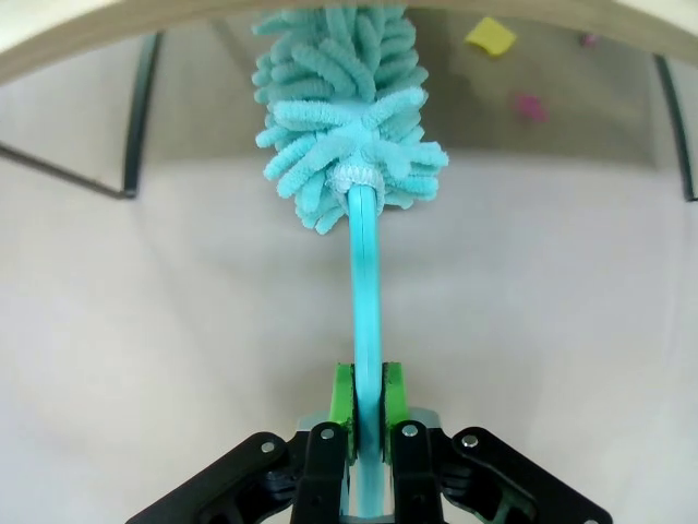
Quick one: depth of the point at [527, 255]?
216 mm.
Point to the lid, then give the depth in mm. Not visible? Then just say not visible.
not visible
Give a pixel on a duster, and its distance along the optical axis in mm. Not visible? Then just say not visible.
[344, 132], 137 mm
